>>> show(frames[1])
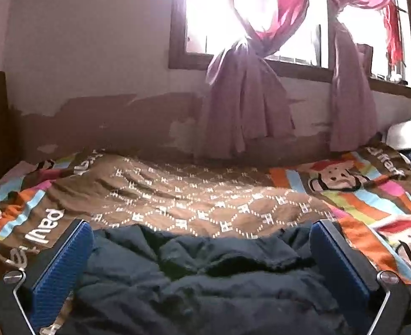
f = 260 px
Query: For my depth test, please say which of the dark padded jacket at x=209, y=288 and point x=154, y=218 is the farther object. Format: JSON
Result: {"answer": "point x=154, y=218"}
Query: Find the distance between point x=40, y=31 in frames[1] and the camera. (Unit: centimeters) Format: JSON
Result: {"answer_cm": 98.8}
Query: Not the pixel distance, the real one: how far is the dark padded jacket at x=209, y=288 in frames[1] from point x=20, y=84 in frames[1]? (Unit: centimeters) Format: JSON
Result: {"answer_cm": 135.6}
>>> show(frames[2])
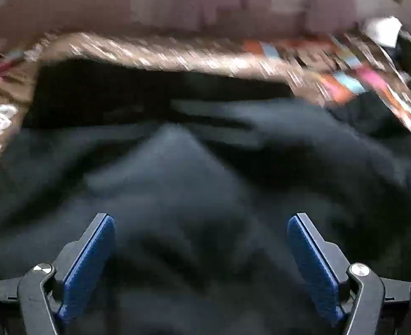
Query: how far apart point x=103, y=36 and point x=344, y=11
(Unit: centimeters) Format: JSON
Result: {"answer_cm": 120.7}
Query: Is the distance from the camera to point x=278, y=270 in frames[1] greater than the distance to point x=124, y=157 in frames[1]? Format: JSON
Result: {"answer": false}
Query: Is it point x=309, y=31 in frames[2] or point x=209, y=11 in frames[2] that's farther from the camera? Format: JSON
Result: {"answer": "point x=309, y=31 in frames[2]"}
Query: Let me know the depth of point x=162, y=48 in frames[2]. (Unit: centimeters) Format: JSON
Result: {"answer_cm": 81.3}
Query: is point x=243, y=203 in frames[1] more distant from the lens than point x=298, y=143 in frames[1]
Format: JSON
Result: {"answer": false}
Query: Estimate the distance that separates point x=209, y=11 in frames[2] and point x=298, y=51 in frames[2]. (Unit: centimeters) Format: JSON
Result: {"answer_cm": 42.4}
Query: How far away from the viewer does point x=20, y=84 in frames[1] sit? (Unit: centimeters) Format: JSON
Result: {"answer_cm": 104.8}
